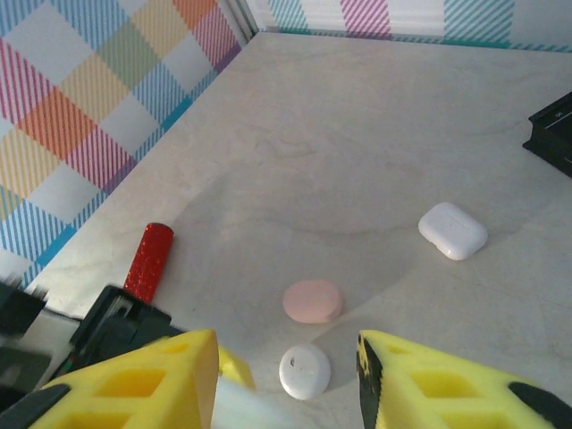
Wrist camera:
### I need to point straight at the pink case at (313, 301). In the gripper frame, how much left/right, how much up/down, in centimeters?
2.9cm to the right and 15.9cm down.

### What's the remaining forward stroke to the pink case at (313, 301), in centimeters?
~20.9cm.

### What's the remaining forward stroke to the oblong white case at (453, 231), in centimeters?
~23.0cm.

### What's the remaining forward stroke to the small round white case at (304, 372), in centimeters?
~15.8cm.

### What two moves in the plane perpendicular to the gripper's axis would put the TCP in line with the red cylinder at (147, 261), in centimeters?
17.9cm to the left and 18.5cm down.

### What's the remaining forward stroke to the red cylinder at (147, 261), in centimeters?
~31.9cm.

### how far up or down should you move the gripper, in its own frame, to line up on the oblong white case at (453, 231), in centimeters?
9.0cm down.

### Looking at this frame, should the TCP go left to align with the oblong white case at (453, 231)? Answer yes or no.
No.

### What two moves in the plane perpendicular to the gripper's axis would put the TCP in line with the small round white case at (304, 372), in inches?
0.7in to the right and 7.8in down.

